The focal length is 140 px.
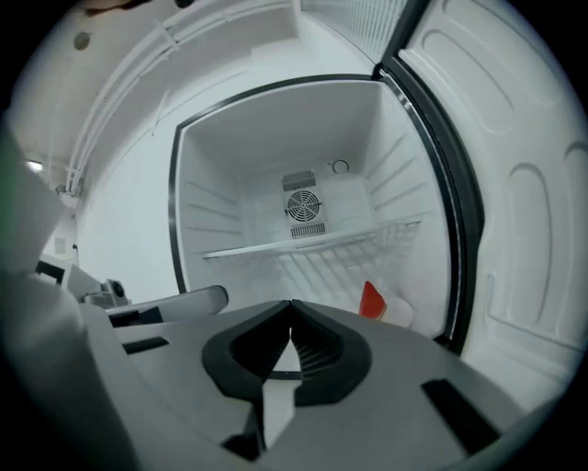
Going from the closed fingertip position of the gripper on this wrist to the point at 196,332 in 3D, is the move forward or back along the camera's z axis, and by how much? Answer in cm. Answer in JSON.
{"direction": "back", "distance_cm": 5.4}

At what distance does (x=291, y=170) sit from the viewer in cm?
36.3

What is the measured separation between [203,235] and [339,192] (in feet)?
1.064

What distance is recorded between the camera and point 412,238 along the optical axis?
19.1cm

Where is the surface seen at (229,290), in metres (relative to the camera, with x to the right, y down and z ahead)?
(-0.133, 0.116, 0.259)

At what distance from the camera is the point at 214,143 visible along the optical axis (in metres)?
0.229

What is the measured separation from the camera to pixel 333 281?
0.343 meters

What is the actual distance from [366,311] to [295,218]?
0.255 metres

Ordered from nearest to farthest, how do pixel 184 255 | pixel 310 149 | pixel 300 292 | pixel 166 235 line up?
1. pixel 184 255
2. pixel 310 149
3. pixel 300 292
4. pixel 166 235

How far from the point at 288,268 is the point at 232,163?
1.003ft

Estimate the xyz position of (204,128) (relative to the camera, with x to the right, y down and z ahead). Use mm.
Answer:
(-163, -192, 191)

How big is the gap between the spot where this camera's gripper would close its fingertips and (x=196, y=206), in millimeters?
217

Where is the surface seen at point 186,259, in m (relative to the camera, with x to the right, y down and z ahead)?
(-0.159, 0.039, 0.175)

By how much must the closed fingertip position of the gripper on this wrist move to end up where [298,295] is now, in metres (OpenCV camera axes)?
(0.019, 0.112, 0.245)

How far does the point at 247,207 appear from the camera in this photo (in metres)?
0.377

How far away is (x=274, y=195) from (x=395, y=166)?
288 millimetres

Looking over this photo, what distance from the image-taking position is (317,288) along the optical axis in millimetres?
347

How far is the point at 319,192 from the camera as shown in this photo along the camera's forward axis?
1.148 feet

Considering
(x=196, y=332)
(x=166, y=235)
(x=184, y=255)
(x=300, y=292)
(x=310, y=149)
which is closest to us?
(x=196, y=332)

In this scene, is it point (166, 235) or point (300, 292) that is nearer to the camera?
point (300, 292)

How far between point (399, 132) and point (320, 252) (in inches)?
11.83

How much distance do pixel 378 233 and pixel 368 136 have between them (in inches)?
8.79

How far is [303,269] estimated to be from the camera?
0.355 meters

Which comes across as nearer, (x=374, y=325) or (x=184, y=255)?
(x=374, y=325)

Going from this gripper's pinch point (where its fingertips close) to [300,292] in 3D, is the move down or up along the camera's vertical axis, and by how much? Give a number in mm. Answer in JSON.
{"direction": "down", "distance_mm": 102}

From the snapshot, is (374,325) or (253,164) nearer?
(374,325)

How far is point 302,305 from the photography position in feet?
0.310
